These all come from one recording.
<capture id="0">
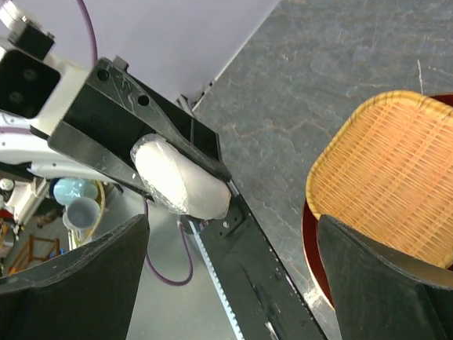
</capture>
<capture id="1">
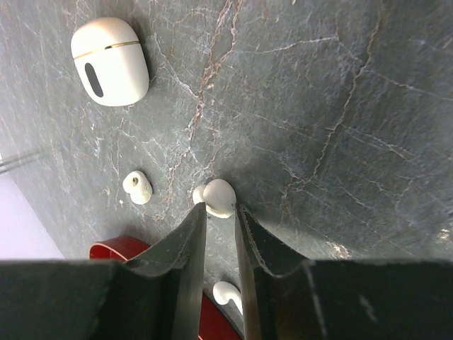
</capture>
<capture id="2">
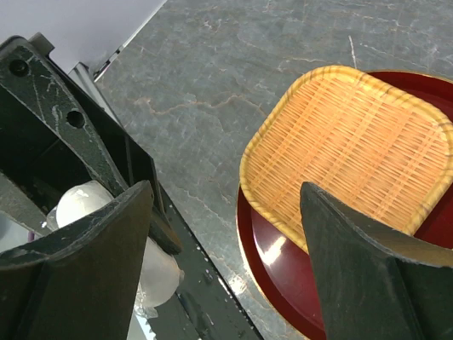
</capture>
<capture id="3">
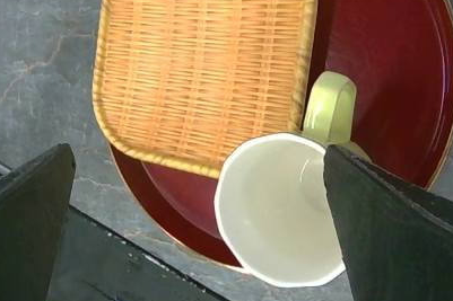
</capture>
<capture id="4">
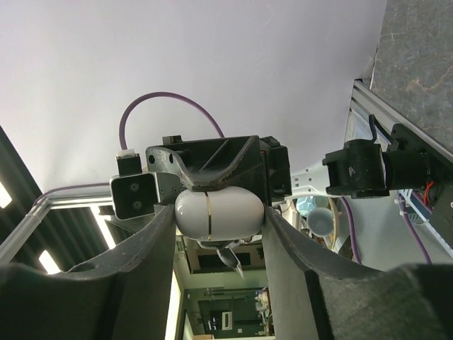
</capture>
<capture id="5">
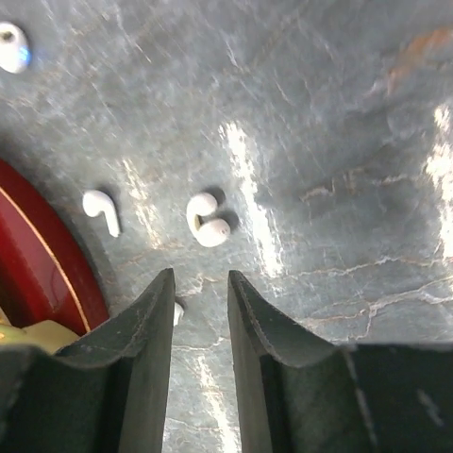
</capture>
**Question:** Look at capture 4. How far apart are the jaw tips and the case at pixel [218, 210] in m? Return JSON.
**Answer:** {"result_m": 0.017}

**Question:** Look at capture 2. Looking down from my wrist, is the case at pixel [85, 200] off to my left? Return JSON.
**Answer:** {"result": true}

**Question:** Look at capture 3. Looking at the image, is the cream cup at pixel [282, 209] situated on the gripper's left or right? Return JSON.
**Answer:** {"result": "right"}

